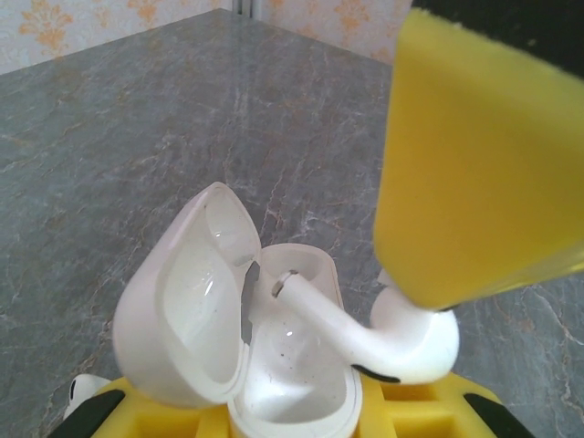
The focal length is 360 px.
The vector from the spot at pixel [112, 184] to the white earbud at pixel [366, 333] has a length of 0.274 meters.
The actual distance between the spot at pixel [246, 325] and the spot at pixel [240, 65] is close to 0.451 meters.
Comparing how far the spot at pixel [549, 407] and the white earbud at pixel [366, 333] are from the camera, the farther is the spot at pixel [549, 407].
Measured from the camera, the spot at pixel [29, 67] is 0.396 meters away.
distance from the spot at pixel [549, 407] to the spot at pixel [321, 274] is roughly 0.197 meters
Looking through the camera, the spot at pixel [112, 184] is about 0.283 meters away.
